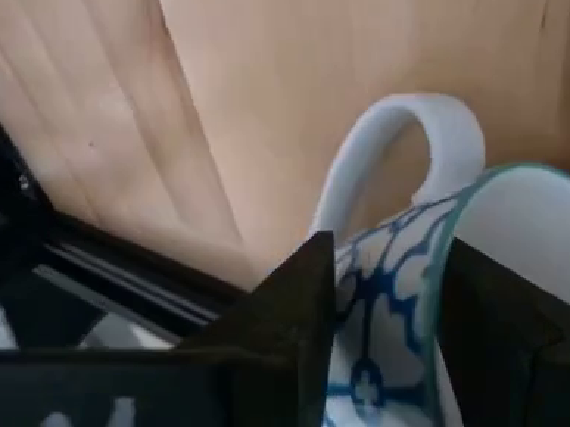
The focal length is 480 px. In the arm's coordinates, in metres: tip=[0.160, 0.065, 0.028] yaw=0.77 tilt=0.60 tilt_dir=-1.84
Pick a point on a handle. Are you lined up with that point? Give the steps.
Handle: pixel (404, 136)
Going straight down, the gripper lands at: (454, 150)
Offset right in the picture ≈ -0.016 m
Offset up in the picture ≈ 0.000 m
Picture right, in the arm's axes = (cos(yaw), sin(yaw)) = (cos(0.77), sin(0.77)) = (0.718, 0.696)
Picture up, in the arm's axes = (-sin(yaw), cos(yaw)) = (-0.696, 0.718)
Move = offset right × picture right + offset up × picture up = -0.016 × (0.718, 0.696) + 0.000 × (-0.696, 0.718) = (-0.011, -0.011) m
New position = tip + move = (0.160, 0.065) + (-0.011, -0.011) = (0.149, 0.054) m
Distance to move = √((-0.011)² + (-0.011)²) = 0.016 m
Lined up (within 0.02 m)? 0.016 < 0.02, so yes
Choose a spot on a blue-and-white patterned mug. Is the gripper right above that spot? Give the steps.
Blue-and-white patterned mug: pixel (551, 230)
Going straight down, the gripper lands at: (454, 150)
Offset right in the picture ≈ 0.031 m
Offset up in the picture ≈ -0.005 m
Picture right, in the arm's axes = (cos(yaw), sin(yaw)) = (cos(0.77), sin(0.77)) = (0.718, 0.696)
Picture up, in the arm's axes = (-sin(yaw), cos(yaw)) = (-0.696, 0.718)
Move = offset right × picture right + offset up × picture up = 0.031 × (0.718, 0.696) + (-0.005) × (-0.696, 0.718) = (0.026, 0.018) m
New position = tip + move = (0.160, 0.065) + (0.026, 0.018) = (0.186, 0.083) m
Distance to move = √(0.026² + 0.018²) = 0.032 m
Lined up (within 0.02 m)? 0.032 ≥ 0.02, so no
